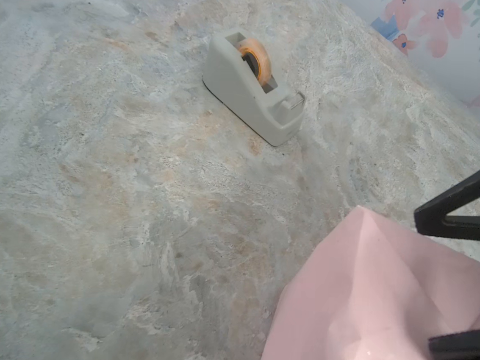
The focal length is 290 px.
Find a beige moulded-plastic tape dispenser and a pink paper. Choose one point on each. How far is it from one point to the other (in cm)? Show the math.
Beige moulded-plastic tape dispenser: pixel (245, 79), depth ≈ 29.0 cm
Pink paper: pixel (383, 289), depth ≈ 11.7 cm
Gap across the image ≈ 17.4 cm
Depth gap = 29.0 − 11.7 = 17.3 cm
Distance = √(gap across the image² + depth gap²) = √(17.4² + 17.3²) = 24.5 cm
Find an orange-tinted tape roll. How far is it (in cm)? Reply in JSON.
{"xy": [250, 46], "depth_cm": 28.8}
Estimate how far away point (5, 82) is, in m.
0.257
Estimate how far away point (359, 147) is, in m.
0.360
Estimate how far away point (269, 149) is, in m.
0.313
